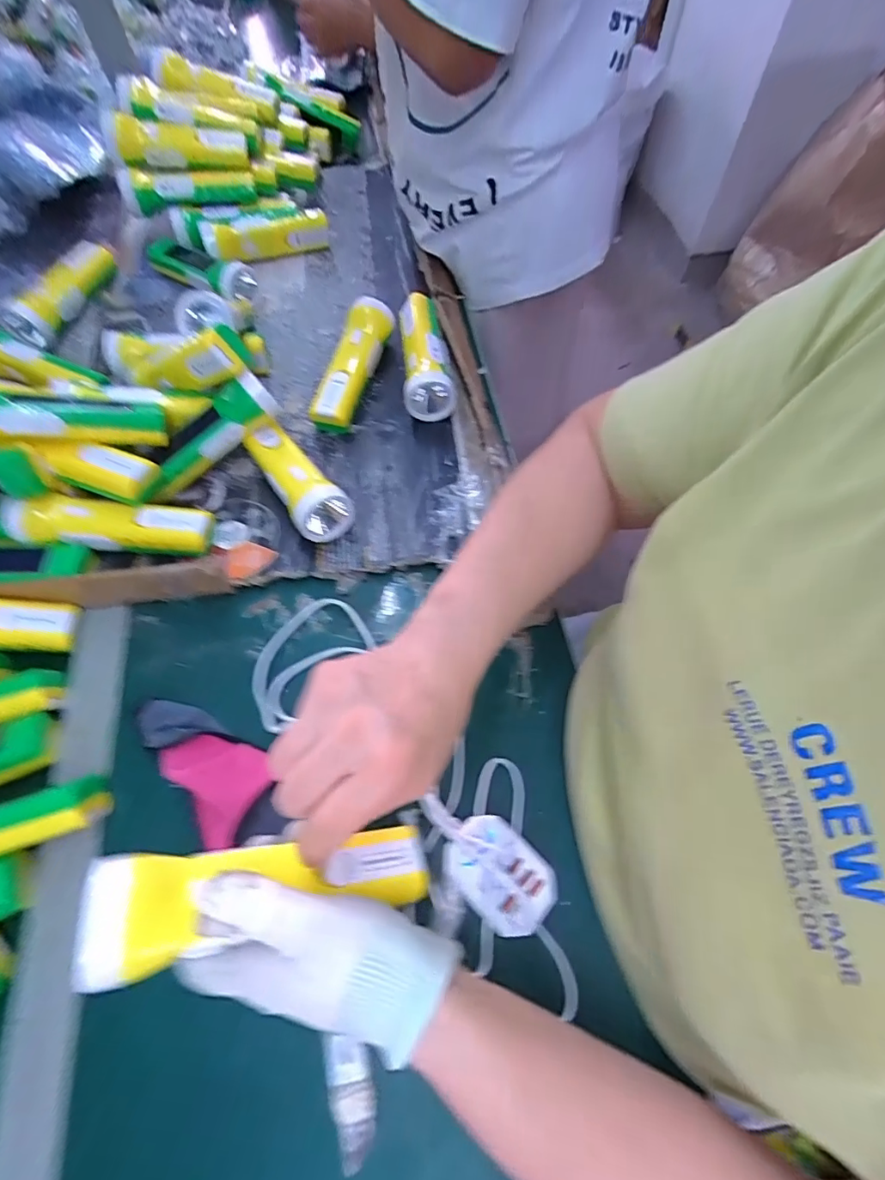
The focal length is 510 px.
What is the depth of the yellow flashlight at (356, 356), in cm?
56.9
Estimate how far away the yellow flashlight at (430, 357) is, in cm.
57.9
